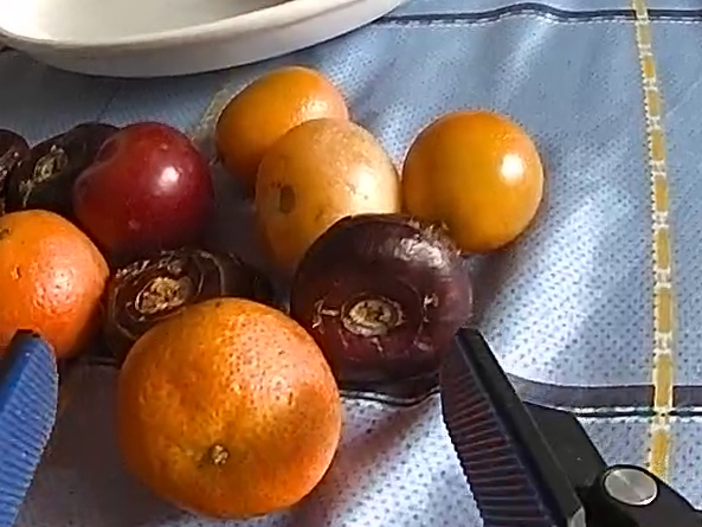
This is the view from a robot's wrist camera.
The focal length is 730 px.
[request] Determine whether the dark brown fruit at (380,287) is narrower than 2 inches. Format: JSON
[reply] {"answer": true}
